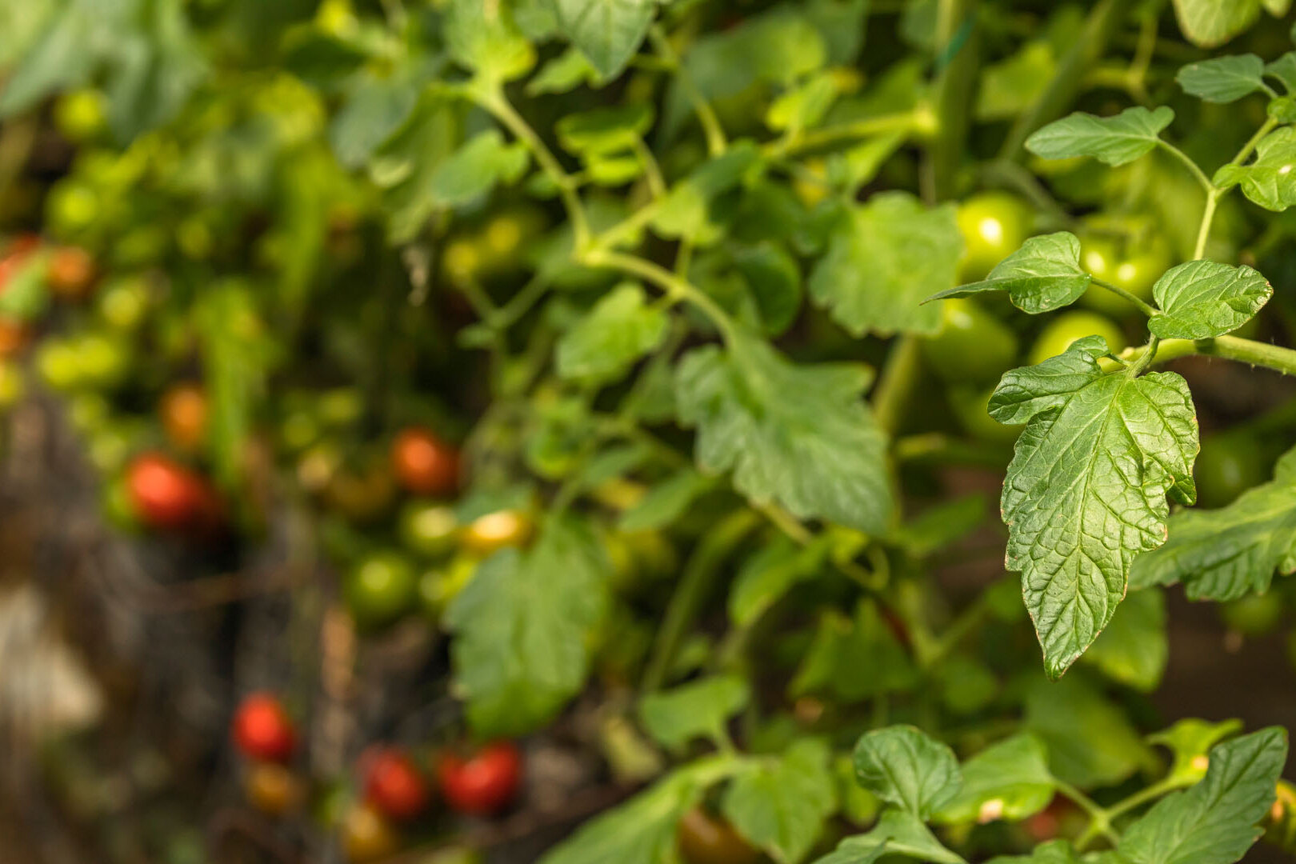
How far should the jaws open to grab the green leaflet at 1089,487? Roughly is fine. approximately 40 millimeters
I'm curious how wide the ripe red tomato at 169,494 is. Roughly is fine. approximately 38 millimeters
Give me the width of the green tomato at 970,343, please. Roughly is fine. approximately 29 millimeters
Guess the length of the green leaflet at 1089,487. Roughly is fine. approximately 73 millimeters
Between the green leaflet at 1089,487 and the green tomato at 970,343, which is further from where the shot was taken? the green tomato
